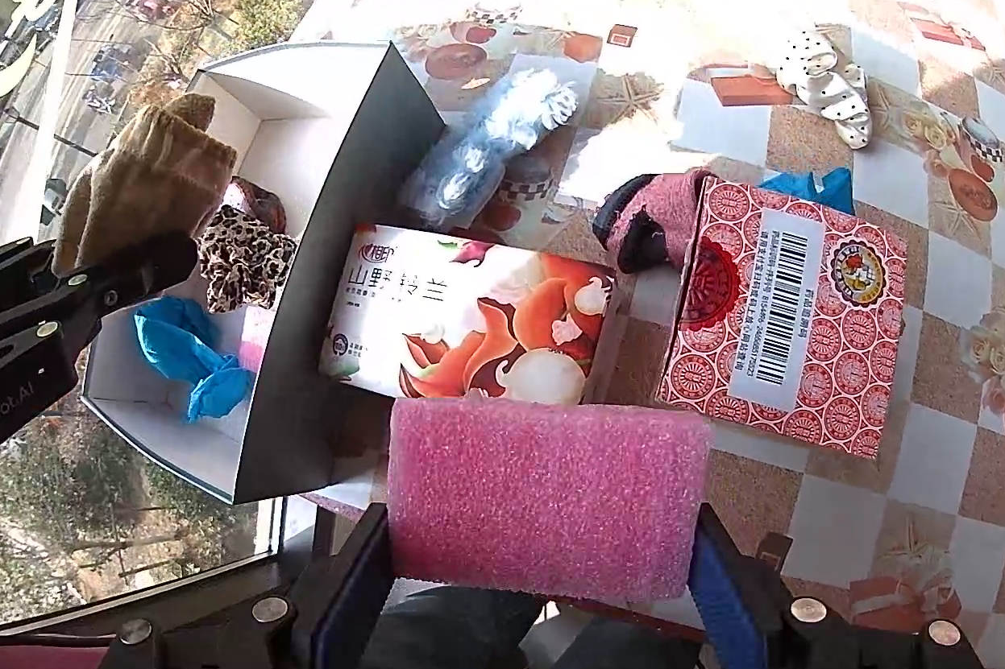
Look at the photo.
**Which way should the wrist camera pan, right or left, to bring the leopard-print cloth at (246,261) to the middle of the image?**
left

**Which thirds line could the leopard-print cloth at (246,261) reach without crossing the centre of the frame: right or left?**
left

